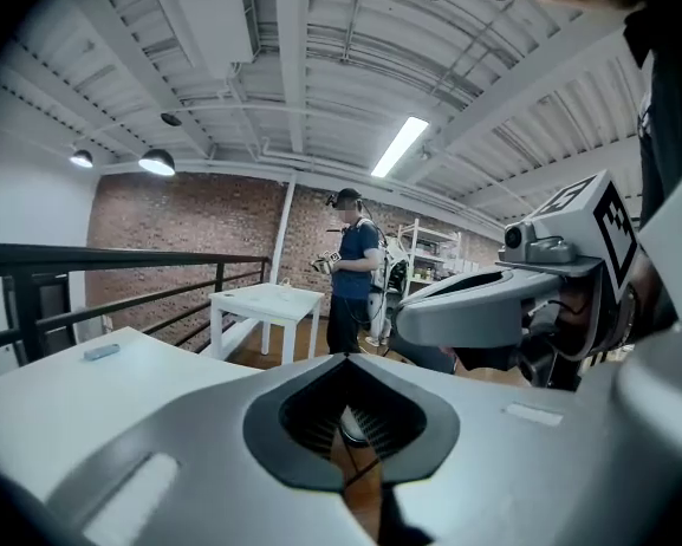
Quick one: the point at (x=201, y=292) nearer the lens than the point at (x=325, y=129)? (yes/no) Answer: No.
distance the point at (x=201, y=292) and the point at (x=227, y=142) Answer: The direct distance between the point at (x=201, y=292) and the point at (x=227, y=142) works out to 9.4 feet.
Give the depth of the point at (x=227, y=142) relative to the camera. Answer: From the viewpoint of this photo, the point at (x=227, y=142) is 8.6 feet away.
